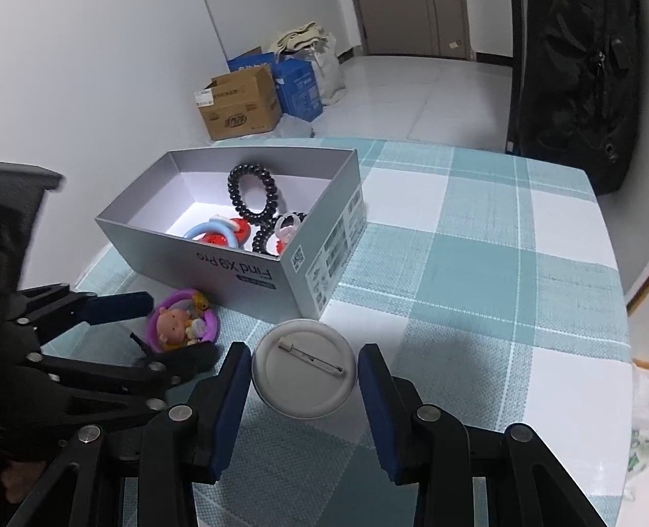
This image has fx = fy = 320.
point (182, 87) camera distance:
98.7 centimetres
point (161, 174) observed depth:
25.2 centimetres
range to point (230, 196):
25.0 centimetres
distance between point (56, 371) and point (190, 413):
8.5 centimetres
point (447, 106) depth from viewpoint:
128.4 centimetres
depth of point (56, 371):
9.6 centimetres
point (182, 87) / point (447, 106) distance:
114.6 centimetres
